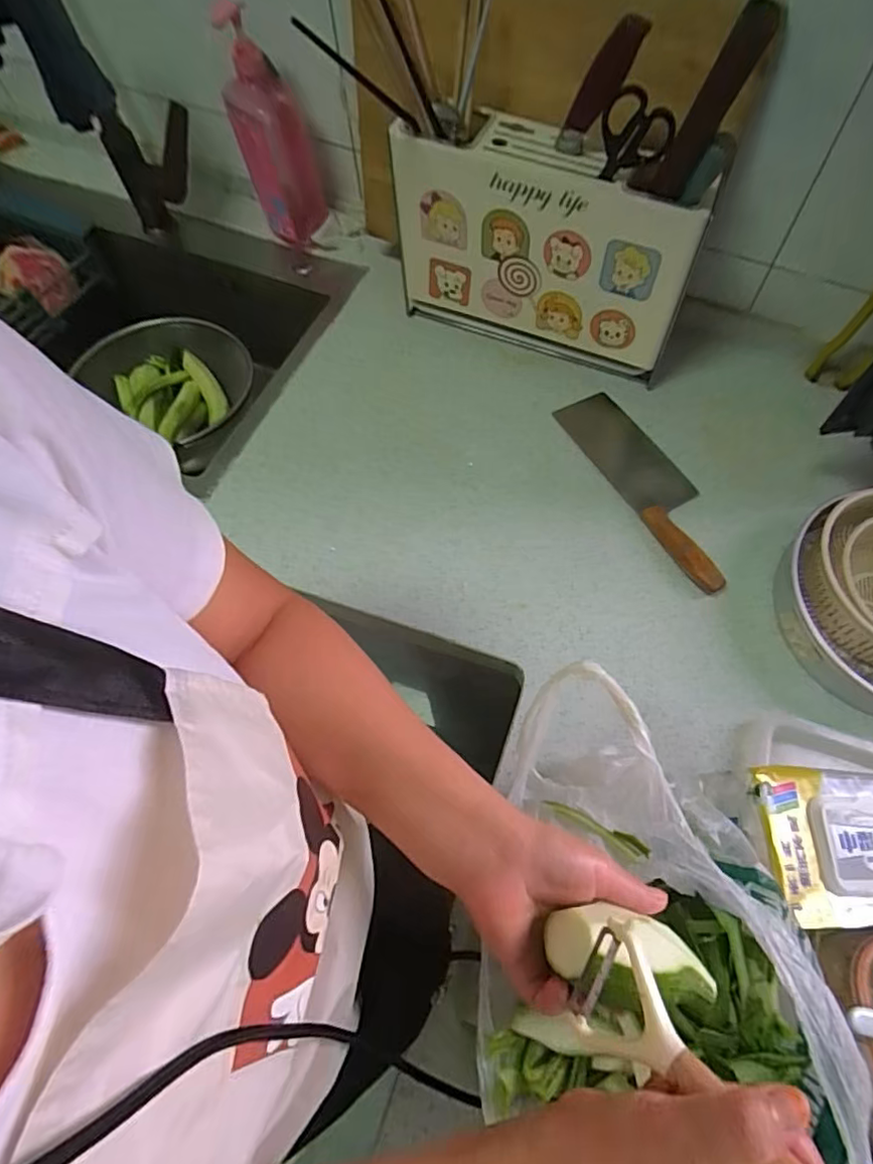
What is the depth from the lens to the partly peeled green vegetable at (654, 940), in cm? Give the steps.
Opposite edges: (543, 933), (716, 990)
Physical size across the line of sight ≈ 10.2 cm
Apparent size = sqrt((716 - 543)^2 + (990 - 933)^2) = 182 px
Focal length ≈ 570 px
Distance = focal length * physical size / apparent size = 570 * 10.2 / 182 = 31.9 cm
